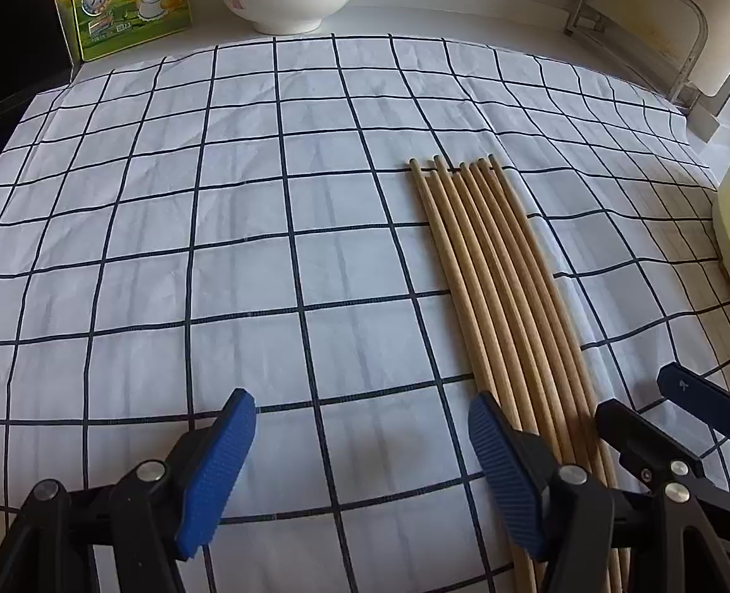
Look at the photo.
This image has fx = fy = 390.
white grid-checked cloth position in the image	x=173, y=251
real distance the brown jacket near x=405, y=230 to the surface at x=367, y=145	no brown jacket visible
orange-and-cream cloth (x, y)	can't see any orange-and-cream cloth
